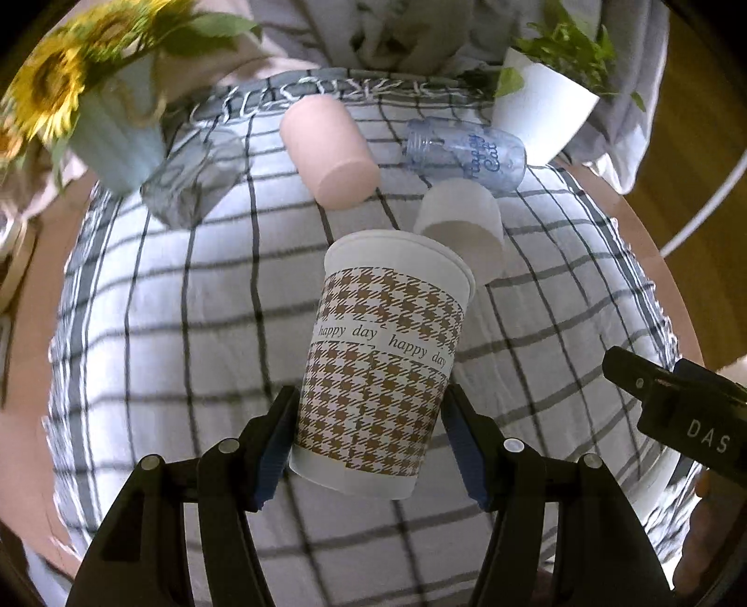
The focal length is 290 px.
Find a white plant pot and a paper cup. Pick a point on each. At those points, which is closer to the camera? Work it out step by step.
White plant pot: pixel (551, 108), depth ≈ 23.1 cm
Paper cup: pixel (398, 293), depth ≈ 9.3 cm
Comparison: 9.3 < 23.1
Closer to the camera: paper cup
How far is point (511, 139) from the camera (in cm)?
21.9
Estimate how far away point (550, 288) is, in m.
0.228
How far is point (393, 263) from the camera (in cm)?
9.6
